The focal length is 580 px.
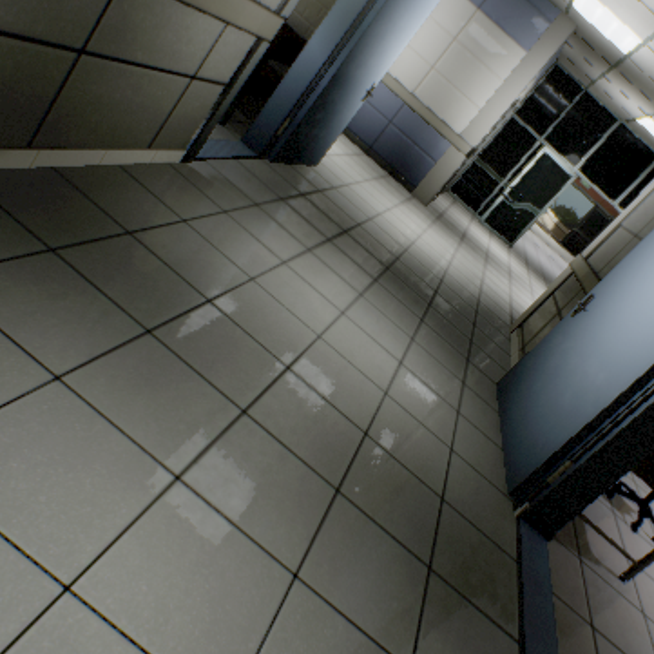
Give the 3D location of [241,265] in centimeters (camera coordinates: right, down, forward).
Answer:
(-46, -36, 342)

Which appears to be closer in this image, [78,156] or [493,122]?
[78,156]

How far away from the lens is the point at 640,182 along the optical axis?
10.7m

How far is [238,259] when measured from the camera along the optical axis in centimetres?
344

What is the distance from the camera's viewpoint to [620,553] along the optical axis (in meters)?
3.69

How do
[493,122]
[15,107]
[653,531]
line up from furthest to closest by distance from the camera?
[493,122] > [653,531] > [15,107]

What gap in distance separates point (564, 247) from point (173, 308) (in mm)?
24086

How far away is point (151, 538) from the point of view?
5.78 ft

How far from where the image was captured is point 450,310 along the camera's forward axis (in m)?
5.43

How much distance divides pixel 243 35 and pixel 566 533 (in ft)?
11.7

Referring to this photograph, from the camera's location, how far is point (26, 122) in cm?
262

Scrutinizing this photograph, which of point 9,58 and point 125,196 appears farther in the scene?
point 125,196

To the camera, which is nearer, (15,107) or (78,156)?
(15,107)

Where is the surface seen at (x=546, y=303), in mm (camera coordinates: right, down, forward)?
(2368, -256, 5936)

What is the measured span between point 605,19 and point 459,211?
4.89 m

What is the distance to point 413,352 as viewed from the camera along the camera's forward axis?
4062 millimetres

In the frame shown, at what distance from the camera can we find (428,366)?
4.03 metres

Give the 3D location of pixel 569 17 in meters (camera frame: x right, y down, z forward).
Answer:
(3.36, -4.27, 7.46)

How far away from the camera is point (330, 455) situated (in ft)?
8.43

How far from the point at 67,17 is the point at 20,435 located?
161 cm

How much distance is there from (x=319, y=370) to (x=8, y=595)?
1.80m

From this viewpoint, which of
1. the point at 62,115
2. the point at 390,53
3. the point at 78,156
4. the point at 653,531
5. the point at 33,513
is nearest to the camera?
the point at 33,513

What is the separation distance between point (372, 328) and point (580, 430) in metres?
1.50
